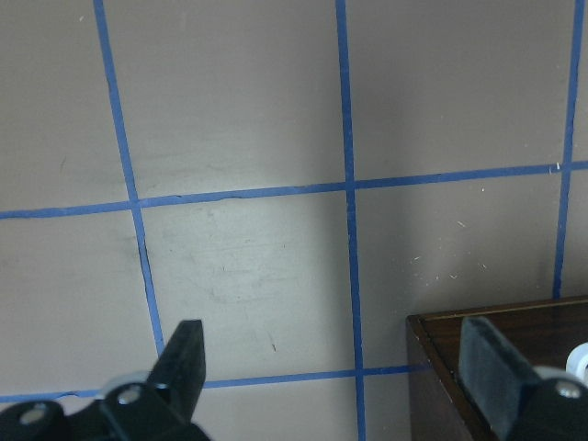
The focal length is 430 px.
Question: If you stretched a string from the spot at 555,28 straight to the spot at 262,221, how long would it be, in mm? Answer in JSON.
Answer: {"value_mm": 366}

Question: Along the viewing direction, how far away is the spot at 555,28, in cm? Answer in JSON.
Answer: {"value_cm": 43.7}

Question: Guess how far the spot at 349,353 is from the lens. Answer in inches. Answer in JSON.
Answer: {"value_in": 20.9}

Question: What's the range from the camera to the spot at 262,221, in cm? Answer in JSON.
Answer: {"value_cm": 48.6}

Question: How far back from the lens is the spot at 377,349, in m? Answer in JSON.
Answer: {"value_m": 0.529}

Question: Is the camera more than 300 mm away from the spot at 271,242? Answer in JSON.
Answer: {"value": true}

